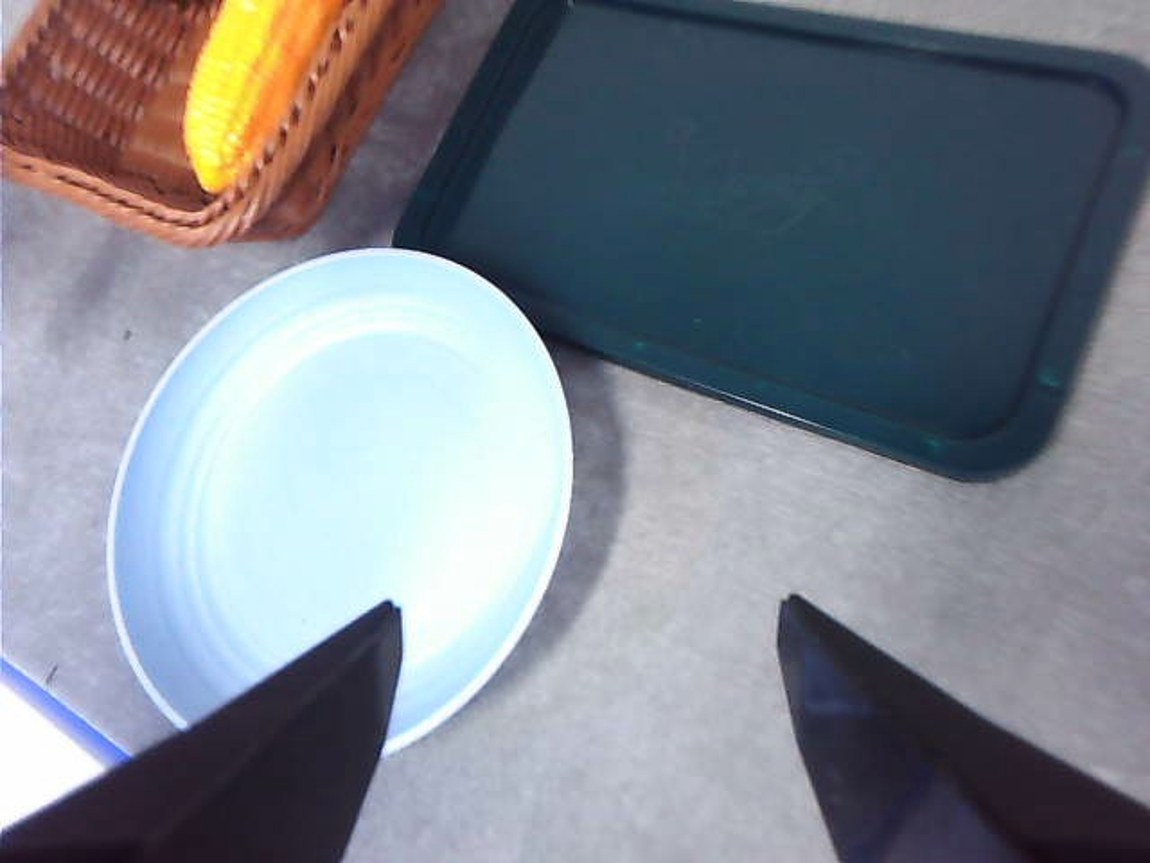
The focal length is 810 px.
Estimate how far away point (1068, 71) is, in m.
0.291
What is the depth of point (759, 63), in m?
0.334
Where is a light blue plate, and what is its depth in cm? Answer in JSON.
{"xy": [344, 475], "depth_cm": 33.2}
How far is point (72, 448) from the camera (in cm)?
38.3
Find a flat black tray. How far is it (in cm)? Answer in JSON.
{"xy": [791, 216], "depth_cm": 30.7}
